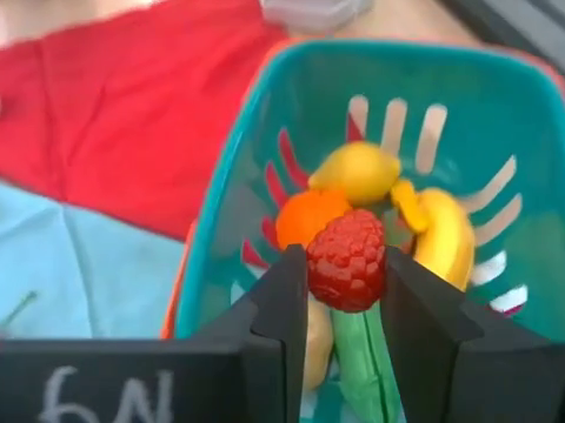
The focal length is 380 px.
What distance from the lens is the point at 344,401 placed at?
199mm

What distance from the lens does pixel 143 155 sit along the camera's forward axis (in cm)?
32.1

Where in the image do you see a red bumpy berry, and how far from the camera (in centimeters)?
[344,259], 9.7 centimeters

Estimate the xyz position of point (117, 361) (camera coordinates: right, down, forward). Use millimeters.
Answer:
(-15, 14, 36)

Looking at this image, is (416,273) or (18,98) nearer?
(416,273)

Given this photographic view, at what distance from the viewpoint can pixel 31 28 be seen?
428 mm

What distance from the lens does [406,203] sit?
0.792 feet

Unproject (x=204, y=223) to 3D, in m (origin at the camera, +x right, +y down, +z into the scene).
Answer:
(-0.034, 0.005, 0.168)

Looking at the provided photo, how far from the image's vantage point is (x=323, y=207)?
0.771 ft

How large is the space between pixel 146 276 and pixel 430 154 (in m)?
0.22

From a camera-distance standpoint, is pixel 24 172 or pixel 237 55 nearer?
pixel 24 172

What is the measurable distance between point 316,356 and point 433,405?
0.13m

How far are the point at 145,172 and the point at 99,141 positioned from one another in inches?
2.27

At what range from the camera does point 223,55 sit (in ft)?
1.20

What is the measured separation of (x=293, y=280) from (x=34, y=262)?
0.27 meters

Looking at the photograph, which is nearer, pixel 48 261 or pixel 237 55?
pixel 48 261

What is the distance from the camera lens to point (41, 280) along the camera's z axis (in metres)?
0.28

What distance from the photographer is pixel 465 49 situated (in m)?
0.22
